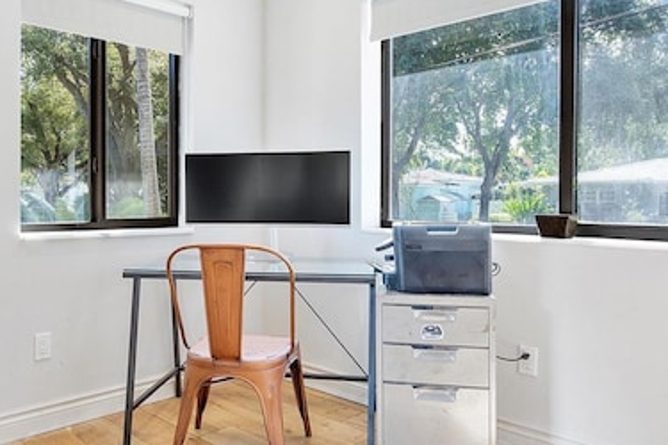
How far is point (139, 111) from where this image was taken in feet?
9.51

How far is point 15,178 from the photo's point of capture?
230cm

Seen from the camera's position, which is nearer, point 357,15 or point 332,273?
point 332,273

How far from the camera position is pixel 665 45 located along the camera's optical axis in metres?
2.25

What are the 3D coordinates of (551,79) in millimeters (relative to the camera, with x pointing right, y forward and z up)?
(879, 2509, 593)

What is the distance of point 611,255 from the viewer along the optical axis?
2.22 meters

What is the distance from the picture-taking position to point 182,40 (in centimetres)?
299

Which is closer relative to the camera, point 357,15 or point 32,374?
point 32,374

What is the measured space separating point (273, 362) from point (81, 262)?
1068 mm

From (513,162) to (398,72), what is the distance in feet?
2.52

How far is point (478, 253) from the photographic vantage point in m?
2.08

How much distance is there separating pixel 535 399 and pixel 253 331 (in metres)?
1.57

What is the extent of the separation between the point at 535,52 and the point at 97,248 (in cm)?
210

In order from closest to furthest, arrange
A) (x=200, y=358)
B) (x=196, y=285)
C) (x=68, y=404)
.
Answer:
(x=200, y=358) → (x=68, y=404) → (x=196, y=285)

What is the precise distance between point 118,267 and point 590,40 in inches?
88.2

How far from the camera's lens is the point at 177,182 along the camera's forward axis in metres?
3.05

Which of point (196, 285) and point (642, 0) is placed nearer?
point (642, 0)

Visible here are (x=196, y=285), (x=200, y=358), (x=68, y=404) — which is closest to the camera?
(x=200, y=358)

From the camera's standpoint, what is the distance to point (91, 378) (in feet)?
8.60

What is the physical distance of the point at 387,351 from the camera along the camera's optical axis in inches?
83.2

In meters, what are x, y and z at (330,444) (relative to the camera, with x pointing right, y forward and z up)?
(-0.03, 2.48, -0.91)

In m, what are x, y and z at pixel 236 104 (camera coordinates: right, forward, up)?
(-0.56, 3.24, 0.67)

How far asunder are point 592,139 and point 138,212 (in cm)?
207
